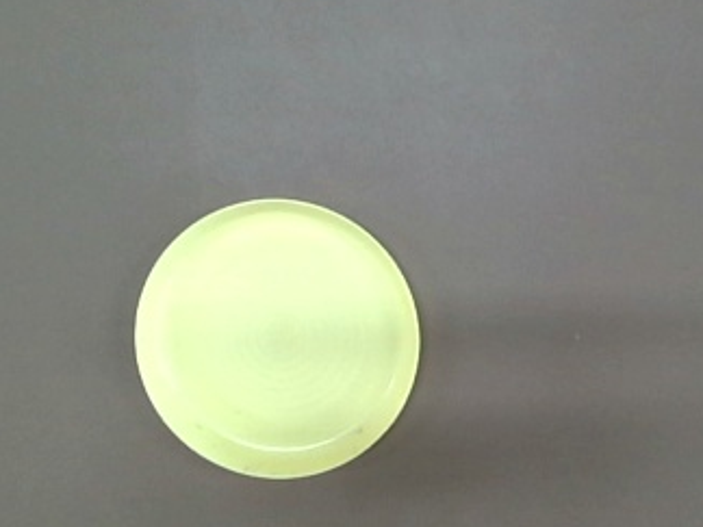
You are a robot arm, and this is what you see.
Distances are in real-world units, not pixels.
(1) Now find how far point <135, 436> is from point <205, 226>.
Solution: 153 millimeters.
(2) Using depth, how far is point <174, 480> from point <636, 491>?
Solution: 317 millimeters.
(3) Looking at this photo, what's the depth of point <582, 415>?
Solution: 556 millimeters.
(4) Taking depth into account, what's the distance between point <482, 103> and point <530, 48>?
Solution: 46 millimeters.
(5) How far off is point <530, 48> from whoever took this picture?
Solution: 539 millimeters.
